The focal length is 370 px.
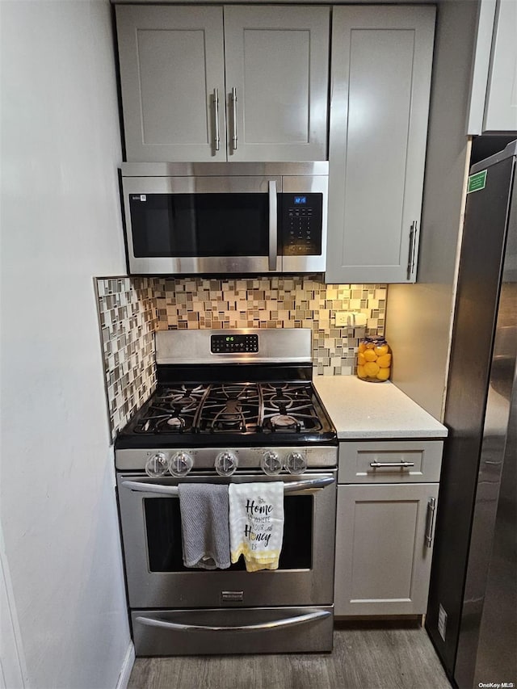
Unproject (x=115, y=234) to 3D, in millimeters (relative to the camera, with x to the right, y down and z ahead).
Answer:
(-538, -412, 1387)

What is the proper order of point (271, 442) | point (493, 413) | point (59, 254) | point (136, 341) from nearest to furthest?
point (59, 254) → point (493, 413) → point (271, 442) → point (136, 341)

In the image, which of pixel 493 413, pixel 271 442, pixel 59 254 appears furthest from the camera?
pixel 271 442

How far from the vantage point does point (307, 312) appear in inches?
75.5

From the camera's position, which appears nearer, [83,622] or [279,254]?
[83,622]

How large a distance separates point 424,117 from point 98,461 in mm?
1750

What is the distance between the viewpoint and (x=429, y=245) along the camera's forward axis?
1.48 metres

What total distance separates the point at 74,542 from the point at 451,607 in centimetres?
135

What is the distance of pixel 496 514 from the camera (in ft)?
3.76

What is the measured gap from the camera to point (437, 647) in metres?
1.50

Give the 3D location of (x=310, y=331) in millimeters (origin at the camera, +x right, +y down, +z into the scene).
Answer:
(268, -66, 1899)

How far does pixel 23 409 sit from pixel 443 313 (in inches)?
53.8

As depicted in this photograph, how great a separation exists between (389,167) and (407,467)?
118 centimetres

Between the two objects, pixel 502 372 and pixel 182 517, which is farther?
pixel 182 517

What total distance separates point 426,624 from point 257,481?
1.02m

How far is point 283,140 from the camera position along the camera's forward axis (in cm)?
146

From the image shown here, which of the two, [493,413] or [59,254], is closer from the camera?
[59,254]

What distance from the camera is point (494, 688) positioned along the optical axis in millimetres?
1250

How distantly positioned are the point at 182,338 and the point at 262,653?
1410 mm

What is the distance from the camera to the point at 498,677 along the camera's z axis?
1.24 meters

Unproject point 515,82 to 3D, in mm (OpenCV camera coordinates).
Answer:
(819, -833, 1176)

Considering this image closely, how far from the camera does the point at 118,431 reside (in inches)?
53.9

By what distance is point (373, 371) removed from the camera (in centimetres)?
189
